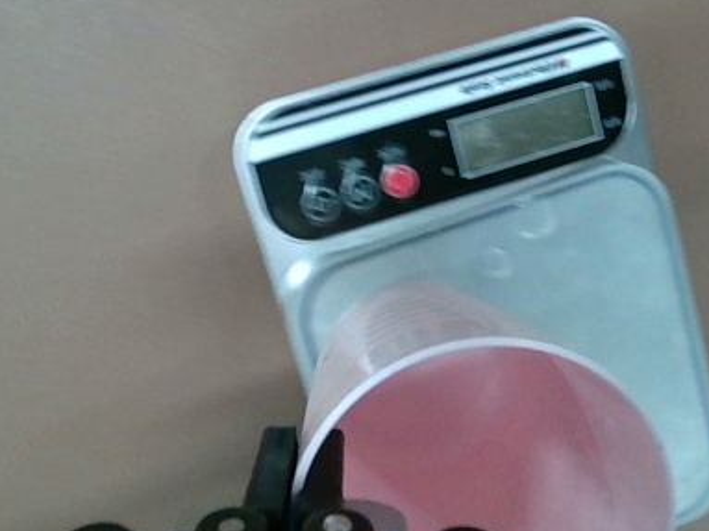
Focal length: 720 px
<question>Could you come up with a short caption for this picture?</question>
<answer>Gripper with a pink cup at a digital scale</answer>
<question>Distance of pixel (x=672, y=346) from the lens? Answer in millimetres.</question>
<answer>roughly 264 mm</answer>
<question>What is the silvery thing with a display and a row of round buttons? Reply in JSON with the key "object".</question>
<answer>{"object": "digital scale"}</answer>
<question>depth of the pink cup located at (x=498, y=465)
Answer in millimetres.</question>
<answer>roughly 211 mm</answer>
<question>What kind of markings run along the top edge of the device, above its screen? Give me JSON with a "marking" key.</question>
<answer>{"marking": "black and light stripes"}</answer>
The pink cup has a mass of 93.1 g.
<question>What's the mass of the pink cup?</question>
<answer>93.1 g</answer>
